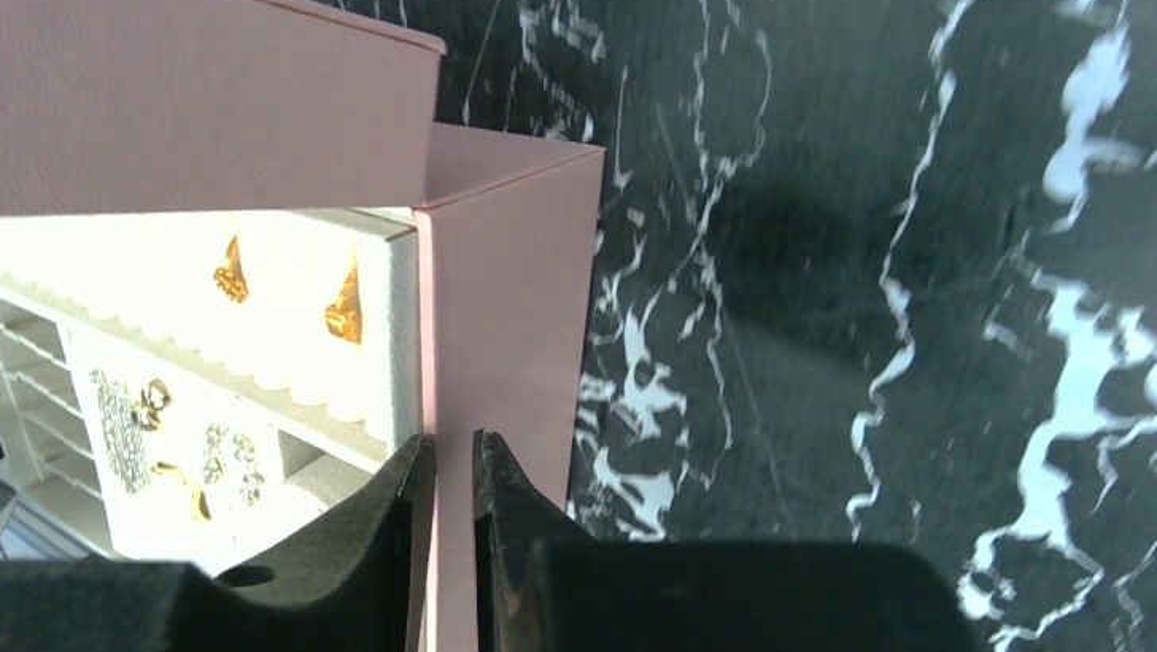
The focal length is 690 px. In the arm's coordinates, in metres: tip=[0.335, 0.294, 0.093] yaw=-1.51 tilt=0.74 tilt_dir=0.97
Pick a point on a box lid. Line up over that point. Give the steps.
Box lid: at (21, 94)
Where the gripper would land: (510, 401)
Error right in the picture ≈ -0.013 m
Error up in the picture ≈ 0.074 m
Picture right, in the arm's axes = (cos(yaw), sin(yaw)) = (cos(-1.51), sin(-1.51)) = (0.061, -0.998)
Picture up, in the arm's axes = (-sin(yaw), cos(yaw)) = (0.998, 0.061)
Move = error right × picture right + error up × picture up = -0.013 × (0.061, -0.998) + 0.074 × (0.998, 0.061) = (0.073, 0.017) m
Target = tip + move = (0.335, 0.294) + (0.073, 0.017) = (0.408, 0.311) m
Distance to move = √(0.073² + 0.017²) = 0.075 m
Lined up already (within 0.02 m)? 0.075 ≥ 0.02, so no
